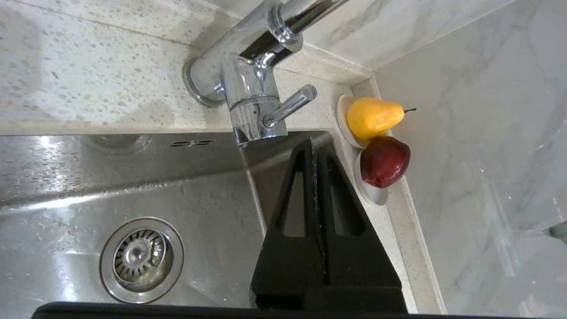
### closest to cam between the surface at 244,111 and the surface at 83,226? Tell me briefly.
Should be the surface at 244,111.

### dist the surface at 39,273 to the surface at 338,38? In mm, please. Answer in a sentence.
It's about 458 millimetres.

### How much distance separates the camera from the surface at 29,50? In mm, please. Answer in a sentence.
Its depth is about 177 millimetres.

